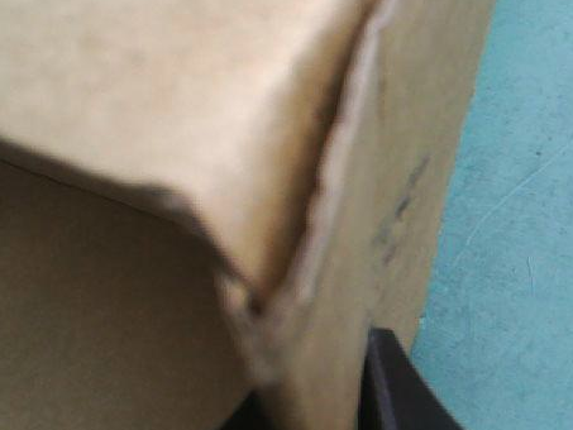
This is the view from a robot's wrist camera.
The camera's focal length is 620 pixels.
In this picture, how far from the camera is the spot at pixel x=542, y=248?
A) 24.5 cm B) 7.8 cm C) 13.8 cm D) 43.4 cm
A
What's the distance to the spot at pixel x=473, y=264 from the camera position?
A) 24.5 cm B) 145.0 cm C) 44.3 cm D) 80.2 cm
A
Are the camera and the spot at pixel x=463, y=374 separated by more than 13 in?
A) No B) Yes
A
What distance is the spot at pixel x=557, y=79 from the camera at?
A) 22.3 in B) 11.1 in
B
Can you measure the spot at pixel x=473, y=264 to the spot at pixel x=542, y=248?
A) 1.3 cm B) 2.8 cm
B
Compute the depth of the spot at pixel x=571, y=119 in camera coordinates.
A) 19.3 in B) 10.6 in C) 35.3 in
B
